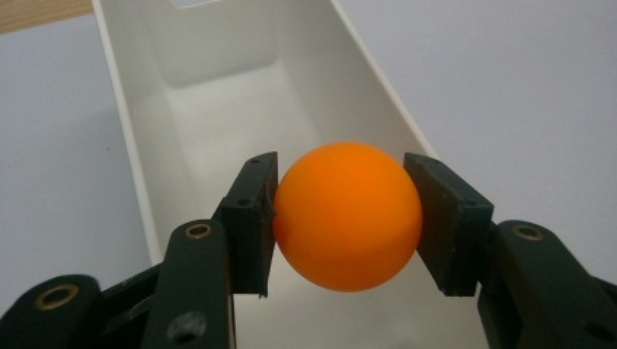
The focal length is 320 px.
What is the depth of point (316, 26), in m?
0.165
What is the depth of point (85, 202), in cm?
20.3
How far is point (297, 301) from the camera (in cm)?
18.1
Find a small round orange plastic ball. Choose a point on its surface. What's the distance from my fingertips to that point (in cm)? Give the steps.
Where the fingertips would meet: at (336, 180), depth ≈ 11.2 cm
Small round orange plastic ball: at (348, 227), depth ≈ 7.9 cm
Ahead = object depth − fingertip depth = 7.9 − 11.2 = -3.3 cm
Right of the fingertips ≈ 0.0 cm
Down from the fingertips ≈ 1.1 cm
Distance = √(ahead² + right² + down²) = √((-3.3)² + 0.0² + 1.1²) = 3.5 cm
